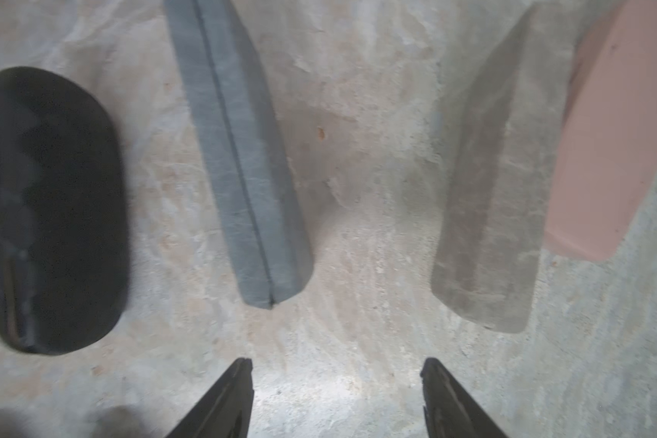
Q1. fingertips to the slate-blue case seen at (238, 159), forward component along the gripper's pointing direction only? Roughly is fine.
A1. 7 cm more.

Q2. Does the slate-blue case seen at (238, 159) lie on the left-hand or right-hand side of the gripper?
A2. I'd say left.

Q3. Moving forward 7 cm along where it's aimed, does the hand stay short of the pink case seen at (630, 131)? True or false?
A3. True

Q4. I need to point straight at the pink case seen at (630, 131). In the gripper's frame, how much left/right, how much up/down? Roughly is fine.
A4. It's 19 cm to the right and 6 cm up in the gripper's frame.

